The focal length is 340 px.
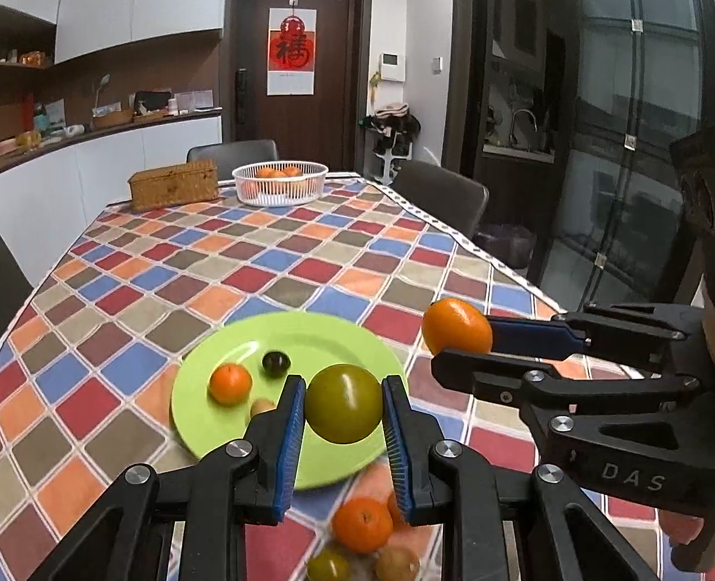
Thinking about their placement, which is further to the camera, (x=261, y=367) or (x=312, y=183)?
(x=312, y=183)

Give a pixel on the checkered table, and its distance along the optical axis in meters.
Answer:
(291, 265), 0.548 meters

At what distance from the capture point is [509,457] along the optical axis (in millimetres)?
260

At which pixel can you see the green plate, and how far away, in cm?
(208,425), 25.7 cm

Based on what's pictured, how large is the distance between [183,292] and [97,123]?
73.29 inches

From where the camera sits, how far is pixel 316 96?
2166 mm

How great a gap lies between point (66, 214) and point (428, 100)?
221.3 centimetres

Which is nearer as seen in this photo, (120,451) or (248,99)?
(120,451)

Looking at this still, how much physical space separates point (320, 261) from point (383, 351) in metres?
0.260

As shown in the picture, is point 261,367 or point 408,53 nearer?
point 261,367

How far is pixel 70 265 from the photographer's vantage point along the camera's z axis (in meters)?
0.520

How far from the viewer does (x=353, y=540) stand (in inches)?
6.98

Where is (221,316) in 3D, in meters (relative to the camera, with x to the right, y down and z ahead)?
(-0.174, 0.033, 0.414)

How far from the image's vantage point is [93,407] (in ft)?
0.850

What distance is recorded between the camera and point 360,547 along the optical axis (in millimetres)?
176

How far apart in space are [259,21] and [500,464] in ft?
8.517

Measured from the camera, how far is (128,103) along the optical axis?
4.980 ft

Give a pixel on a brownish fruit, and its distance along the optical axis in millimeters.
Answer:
(396,565), 163 millimeters

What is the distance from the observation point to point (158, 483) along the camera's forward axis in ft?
0.213

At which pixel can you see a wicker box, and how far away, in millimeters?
(174, 190), 809 millimeters

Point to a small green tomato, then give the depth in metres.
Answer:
(327, 567), 0.159 metres

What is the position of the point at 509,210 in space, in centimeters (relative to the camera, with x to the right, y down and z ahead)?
(111.5, -59.0, 228.9)

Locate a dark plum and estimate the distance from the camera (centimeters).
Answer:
[275,362], 31.9 centimeters
